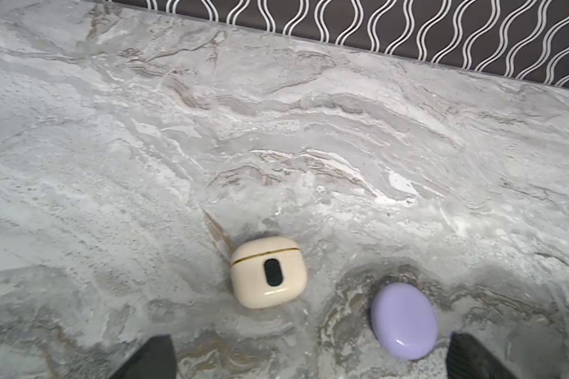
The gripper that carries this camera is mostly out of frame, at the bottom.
Seen from the wrist camera, the cream case @ (269, 271) is offset from the fingertips by 3.0 cm to the left.
The cream case @ (269, 271) is at a depth of 24.4 cm.
